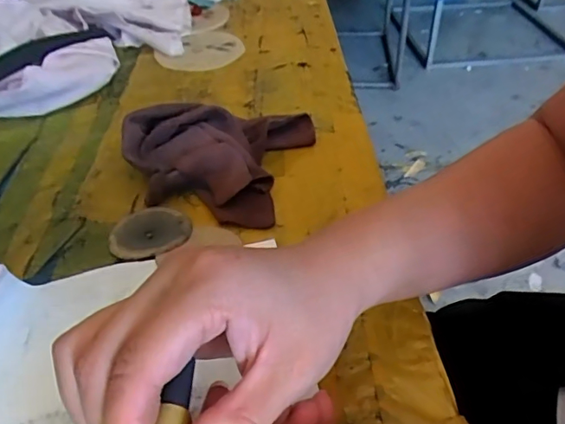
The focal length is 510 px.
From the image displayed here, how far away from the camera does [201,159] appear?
39.8cm

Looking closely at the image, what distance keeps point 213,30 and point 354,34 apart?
148.3cm

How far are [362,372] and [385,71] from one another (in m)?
1.72

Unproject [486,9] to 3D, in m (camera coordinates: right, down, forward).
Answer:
(0.888, -0.878, 2.201)

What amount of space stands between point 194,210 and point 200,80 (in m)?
0.21

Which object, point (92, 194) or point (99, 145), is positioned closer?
point (92, 194)

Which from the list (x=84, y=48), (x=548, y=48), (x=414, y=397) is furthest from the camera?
(x=548, y=48)

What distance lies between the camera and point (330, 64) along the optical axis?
1.867 ft

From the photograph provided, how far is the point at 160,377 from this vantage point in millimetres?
168

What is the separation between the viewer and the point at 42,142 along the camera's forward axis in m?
0.47

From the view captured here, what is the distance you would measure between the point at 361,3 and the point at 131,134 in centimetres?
225.1

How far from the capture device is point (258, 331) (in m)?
0.19

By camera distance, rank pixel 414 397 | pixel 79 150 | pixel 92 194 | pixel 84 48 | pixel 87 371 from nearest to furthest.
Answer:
pixel 87 371 < pixel 414 397 < pixel 92 194 < pixel 79 150 < pixel 84 48

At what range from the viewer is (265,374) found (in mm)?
187

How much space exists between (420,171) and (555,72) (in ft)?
2.41

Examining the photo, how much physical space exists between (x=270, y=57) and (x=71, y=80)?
8.46 inches

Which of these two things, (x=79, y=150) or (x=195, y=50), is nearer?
(x=79, y=150)

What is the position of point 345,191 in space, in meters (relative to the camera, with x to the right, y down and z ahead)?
(0.051, -0.016, 0.408)

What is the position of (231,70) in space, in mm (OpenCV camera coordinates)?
(-57, -159, 568)

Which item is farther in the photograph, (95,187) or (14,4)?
(14,4)

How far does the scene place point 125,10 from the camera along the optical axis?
0.63 meters

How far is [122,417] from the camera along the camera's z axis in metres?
0.16

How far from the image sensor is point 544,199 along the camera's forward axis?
1.010 feet
